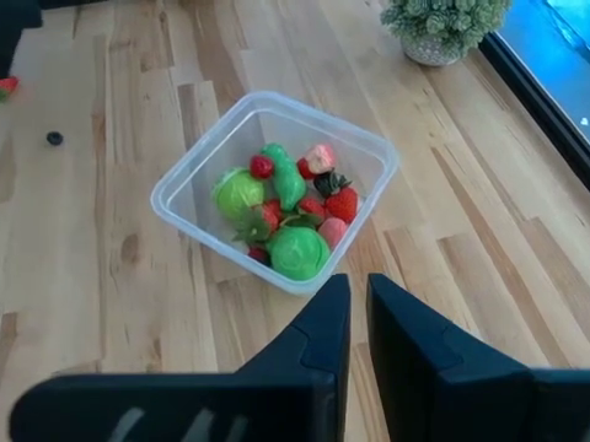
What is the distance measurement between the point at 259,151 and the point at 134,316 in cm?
21.5

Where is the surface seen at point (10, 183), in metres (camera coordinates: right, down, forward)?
(-0.308, -0.041, 0.449)

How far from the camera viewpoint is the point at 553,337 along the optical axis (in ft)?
1.12

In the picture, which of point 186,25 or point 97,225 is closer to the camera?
point 97,225

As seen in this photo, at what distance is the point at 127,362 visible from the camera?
343 mm

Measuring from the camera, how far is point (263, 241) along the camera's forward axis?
376mm

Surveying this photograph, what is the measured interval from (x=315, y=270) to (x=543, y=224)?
25.4cm

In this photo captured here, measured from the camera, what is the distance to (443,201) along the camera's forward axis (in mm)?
421

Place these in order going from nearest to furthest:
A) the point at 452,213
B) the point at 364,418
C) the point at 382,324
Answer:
the point at 382,324, the point at 364,418, the point at 452,213

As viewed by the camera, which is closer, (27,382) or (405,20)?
(27,382)

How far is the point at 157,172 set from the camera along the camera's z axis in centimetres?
45.1

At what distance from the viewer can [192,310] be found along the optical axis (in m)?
0.36

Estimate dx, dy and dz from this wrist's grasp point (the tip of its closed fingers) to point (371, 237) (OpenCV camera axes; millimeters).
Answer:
(61, -2, 291)

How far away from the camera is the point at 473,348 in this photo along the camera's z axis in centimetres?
6.4

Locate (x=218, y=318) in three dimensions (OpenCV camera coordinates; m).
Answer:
(-0.068, 0.087, 0.360)

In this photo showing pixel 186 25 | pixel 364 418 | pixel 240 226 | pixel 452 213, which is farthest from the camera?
pixel 186 25

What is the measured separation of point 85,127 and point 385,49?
1.345ft

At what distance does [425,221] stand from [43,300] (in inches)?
14.67

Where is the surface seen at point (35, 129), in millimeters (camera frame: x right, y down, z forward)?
(-309, -109, 493)

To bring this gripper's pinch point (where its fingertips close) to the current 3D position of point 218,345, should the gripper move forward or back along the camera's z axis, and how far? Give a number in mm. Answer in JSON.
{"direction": "forward", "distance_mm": 239}

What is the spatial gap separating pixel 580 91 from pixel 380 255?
194.5 cm

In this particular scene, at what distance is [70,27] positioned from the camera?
0.60 meters

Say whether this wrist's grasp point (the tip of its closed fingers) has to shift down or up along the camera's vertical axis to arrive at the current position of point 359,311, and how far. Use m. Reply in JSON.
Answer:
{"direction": "down", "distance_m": 0.063}

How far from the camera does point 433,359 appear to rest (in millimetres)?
61

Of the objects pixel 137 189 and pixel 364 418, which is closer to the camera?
pixel 364 418

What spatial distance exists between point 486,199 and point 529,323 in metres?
0.14

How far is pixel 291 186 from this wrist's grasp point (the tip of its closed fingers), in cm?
28.2
